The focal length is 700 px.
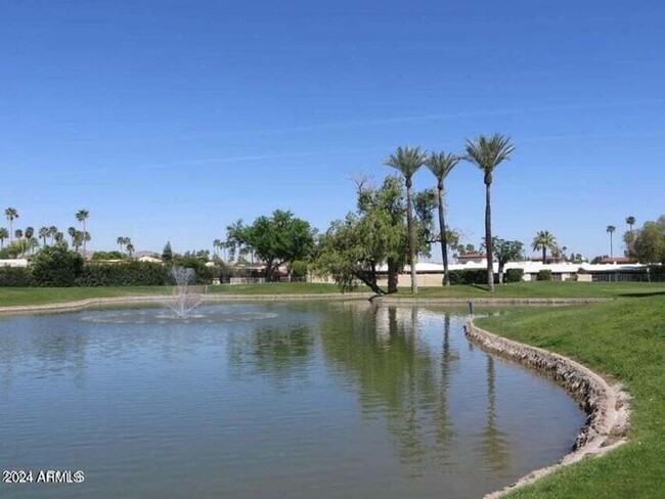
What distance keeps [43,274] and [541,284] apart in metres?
54.0

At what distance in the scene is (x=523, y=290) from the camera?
58281mm

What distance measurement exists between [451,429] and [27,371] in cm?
1343

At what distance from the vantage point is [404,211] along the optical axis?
6538 cm

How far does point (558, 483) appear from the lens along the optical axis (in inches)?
319

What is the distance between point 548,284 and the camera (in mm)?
66375

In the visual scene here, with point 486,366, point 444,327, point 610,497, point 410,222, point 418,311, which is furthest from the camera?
point 410,222

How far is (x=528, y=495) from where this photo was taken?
786cm

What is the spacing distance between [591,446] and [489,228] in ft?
175

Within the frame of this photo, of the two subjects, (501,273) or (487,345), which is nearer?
(487,345)

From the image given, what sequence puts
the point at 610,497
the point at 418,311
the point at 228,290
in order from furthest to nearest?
the point at 228,290 → the point at 418,311 → the point at 610,497

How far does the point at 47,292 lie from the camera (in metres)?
60.4

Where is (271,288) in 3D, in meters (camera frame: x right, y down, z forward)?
(-6.48, 4.20, 74.25)

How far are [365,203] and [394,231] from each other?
5005 mm

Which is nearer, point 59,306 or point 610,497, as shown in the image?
point 610,497

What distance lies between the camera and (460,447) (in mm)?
11477

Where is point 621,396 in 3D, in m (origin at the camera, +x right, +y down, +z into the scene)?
(5.50, 2.79, 13.27)

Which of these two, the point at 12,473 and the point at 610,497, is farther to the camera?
the point at 12,473

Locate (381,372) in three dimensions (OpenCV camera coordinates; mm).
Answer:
(1357, 3443, 19469)

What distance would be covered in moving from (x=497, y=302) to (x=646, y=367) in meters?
39.1

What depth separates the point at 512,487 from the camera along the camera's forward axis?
8.66 m

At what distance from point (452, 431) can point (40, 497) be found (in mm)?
6902

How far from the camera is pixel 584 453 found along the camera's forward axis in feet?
31.5
